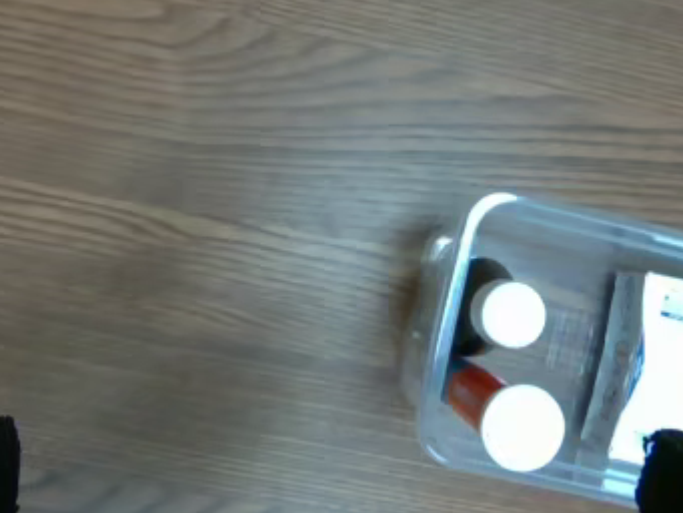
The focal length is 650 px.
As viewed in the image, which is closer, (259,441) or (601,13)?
(259,441)

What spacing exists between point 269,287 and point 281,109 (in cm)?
10.8

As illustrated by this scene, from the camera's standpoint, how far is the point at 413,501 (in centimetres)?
40.2

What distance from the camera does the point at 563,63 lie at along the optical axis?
417 millimetres

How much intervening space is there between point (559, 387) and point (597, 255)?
8.7 cm

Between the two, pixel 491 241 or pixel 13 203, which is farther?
pixel 491 241

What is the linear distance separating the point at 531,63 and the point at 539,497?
274 millimetres

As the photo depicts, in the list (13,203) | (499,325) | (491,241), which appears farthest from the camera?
(491,241)

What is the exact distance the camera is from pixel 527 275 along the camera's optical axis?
41.2 centimetres

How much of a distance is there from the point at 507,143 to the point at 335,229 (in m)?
0.123

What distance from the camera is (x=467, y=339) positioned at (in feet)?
1.049

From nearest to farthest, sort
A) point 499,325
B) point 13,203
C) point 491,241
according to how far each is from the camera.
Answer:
point 499,325
point 13,203
point 491,241

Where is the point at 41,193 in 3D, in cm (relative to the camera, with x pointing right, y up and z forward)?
(-17.6, 3.7, 37.4)

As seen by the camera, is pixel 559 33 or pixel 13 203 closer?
pixel 13 203

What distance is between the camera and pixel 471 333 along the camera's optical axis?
317 millimetres

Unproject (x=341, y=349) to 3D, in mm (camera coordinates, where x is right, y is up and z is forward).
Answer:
(0, -56, 397)

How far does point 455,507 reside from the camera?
1.332 feet

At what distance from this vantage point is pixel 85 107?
377 mm

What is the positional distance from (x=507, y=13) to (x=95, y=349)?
12.94 inches

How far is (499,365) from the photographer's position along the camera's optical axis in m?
0.410

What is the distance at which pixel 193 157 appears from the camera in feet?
1.264

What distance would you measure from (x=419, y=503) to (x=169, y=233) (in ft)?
0.729

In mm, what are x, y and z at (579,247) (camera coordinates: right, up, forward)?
(151, 6, 416)
